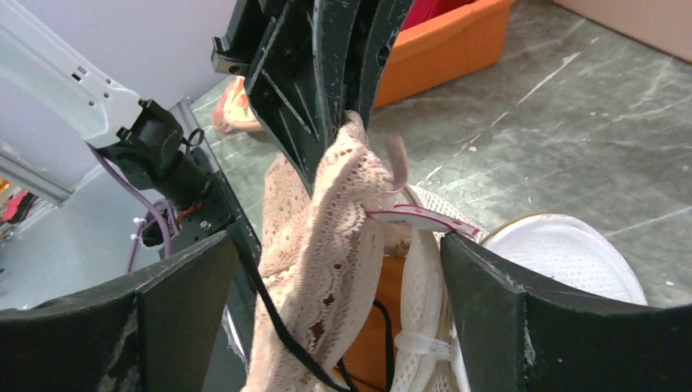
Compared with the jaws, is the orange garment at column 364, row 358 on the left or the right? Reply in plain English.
Compared with the jaws, the orange garment is off to the right.
